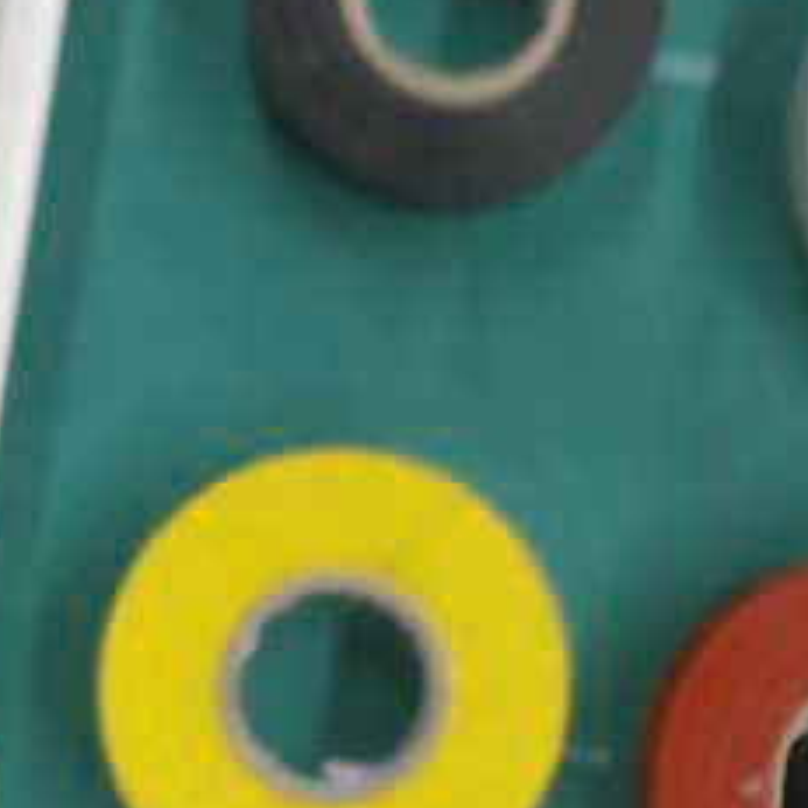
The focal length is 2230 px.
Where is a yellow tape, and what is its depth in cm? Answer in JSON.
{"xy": [369, 522], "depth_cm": 35.5}
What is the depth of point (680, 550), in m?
0.378
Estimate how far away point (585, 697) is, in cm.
37.8
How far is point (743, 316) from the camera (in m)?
0.376
